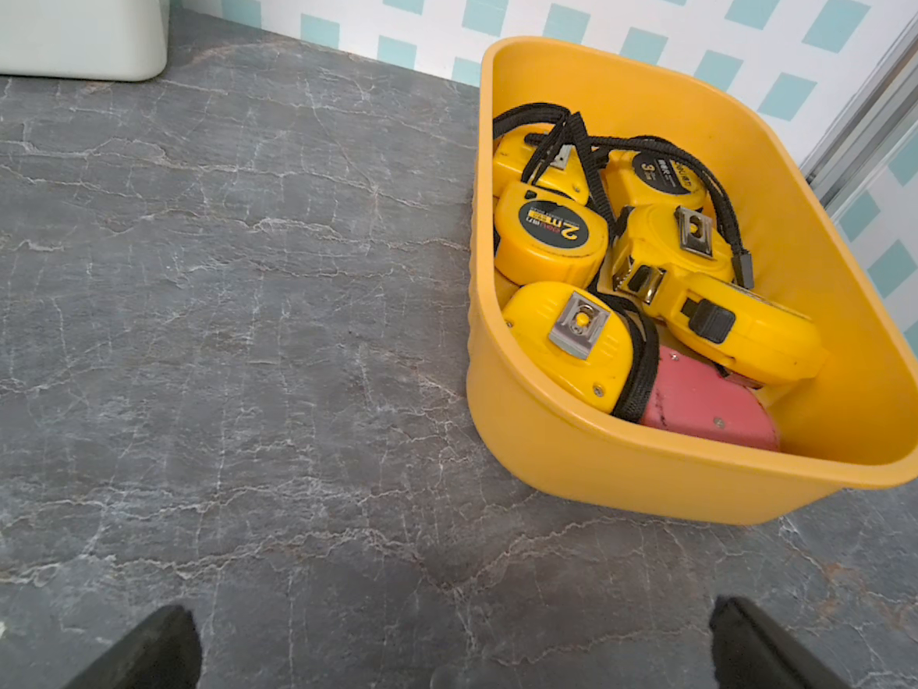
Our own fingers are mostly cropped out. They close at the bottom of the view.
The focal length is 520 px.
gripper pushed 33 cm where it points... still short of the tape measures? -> no
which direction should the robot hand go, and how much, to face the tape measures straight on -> Needs 4.9 cm right and 2.1 cm up to point at the tape measures.
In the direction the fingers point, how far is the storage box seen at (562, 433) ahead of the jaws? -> 6.9 cm in the pointing direction.
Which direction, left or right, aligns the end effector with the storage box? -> Hmm, right.
